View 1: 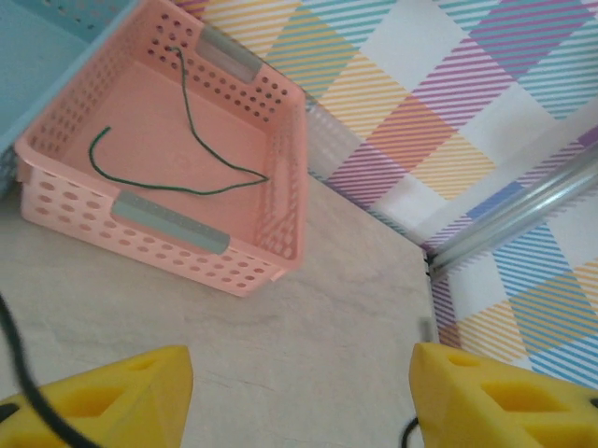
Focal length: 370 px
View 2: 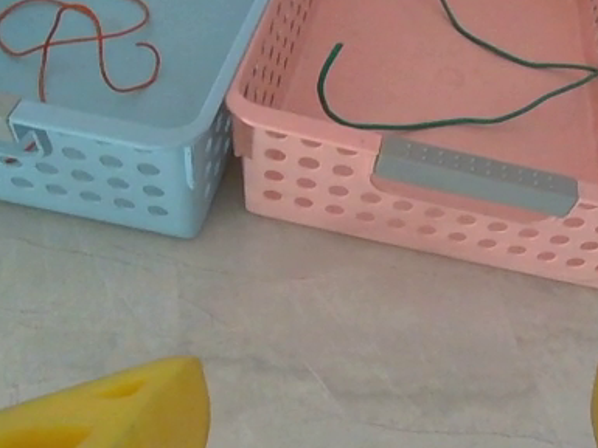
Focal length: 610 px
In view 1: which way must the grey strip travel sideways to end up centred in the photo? right
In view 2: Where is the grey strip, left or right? right
